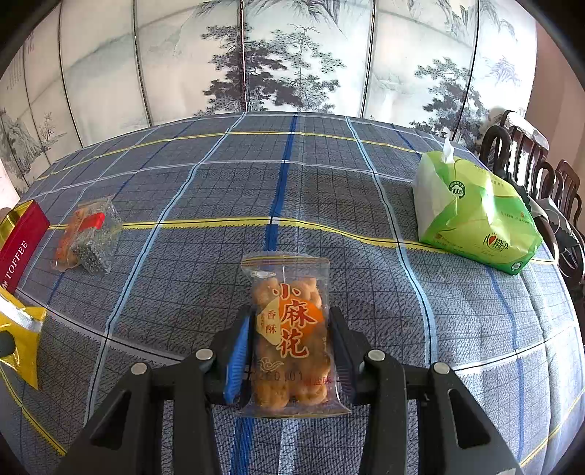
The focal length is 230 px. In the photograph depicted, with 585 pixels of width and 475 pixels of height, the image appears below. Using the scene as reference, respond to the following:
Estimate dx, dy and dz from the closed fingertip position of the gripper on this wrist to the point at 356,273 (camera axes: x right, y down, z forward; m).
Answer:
(0.045, -0.023, 0.018)

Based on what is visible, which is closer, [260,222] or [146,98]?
[260,222]

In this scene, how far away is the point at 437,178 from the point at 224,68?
878 mm

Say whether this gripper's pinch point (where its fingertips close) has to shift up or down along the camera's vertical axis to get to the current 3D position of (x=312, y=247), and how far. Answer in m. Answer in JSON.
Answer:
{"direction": "up", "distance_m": 0.041}

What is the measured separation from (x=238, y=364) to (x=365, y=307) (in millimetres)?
84

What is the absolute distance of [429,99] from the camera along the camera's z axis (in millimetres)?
672

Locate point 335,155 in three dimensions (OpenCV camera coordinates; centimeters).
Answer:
(6.0, -12.4, 26.3)

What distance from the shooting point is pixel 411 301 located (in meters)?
0.13

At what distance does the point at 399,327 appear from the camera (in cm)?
12.0

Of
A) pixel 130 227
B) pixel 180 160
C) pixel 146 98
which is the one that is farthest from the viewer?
pixel 146 98

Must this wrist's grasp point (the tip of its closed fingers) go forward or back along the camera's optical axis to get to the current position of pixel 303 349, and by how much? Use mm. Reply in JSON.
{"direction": "back", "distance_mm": 34}

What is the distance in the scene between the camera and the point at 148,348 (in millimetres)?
109

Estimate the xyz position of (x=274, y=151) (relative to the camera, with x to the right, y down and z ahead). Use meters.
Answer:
(-0.017, -0.130, 0.266)

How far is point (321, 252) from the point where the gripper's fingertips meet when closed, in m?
0.05

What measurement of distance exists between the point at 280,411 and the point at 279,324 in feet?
0.14

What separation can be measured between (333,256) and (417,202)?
4.45 inches

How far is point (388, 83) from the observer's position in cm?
66.9

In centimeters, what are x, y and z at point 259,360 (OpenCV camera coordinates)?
(-1.3, 4.9, 9.4)

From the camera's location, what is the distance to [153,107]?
733mm

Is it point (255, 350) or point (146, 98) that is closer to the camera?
point (255, 350)

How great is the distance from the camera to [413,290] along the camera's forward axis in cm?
13.7

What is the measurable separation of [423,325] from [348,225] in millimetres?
98

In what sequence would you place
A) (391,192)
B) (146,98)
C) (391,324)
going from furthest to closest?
(146,98), (391,192), (391,324)

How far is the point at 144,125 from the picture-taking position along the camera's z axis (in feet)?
2.60

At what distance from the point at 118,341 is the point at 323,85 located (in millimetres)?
971

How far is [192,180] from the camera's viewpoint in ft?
0.73

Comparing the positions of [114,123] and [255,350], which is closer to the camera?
[255,350]
